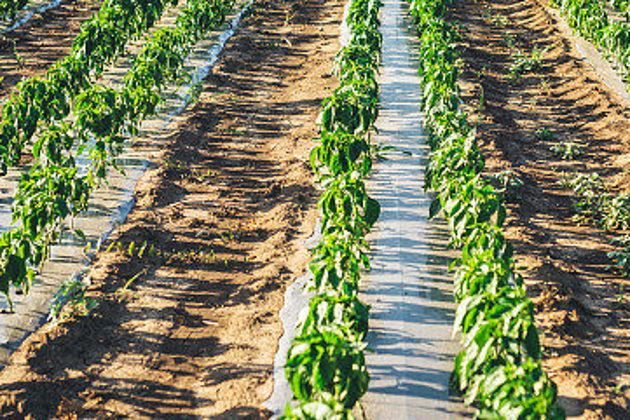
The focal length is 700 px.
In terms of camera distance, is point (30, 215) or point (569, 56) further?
point (569, 56)

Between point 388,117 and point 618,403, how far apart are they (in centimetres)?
585

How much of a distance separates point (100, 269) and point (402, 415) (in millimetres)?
3558

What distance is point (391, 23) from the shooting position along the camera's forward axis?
14194 mm

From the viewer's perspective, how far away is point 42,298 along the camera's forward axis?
688cm

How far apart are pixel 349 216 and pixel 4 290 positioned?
2.93 metres

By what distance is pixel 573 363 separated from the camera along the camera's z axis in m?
5.66

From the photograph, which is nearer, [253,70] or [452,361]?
[452,361]

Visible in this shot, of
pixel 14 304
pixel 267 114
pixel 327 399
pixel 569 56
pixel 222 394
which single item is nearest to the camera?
pixel 327 399

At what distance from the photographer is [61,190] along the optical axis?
7.11 metres

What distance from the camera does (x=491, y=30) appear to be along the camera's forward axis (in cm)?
1478

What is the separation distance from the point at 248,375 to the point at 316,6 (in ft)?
40.7

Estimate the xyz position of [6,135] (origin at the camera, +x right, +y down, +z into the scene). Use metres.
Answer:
(-3.43, -0.87, 8.32)

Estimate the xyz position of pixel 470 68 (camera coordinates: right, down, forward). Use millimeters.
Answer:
(2844, -2579, 12304)

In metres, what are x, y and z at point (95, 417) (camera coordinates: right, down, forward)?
(-1.61, 1.54, 5.55)

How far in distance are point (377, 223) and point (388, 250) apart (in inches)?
21.9

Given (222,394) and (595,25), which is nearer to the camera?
(222,394)

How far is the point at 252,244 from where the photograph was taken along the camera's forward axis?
7.69 meters

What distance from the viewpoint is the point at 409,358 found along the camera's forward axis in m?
5.81

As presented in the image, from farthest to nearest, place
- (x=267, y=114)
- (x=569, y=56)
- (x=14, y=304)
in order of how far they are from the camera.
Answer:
1. (x=569, y=56)
2. (x=267, y=114)
3. (x=14, y=304)

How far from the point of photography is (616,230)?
7707 millimetres

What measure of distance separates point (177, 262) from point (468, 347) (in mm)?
3708

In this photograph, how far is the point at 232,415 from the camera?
17.9ft
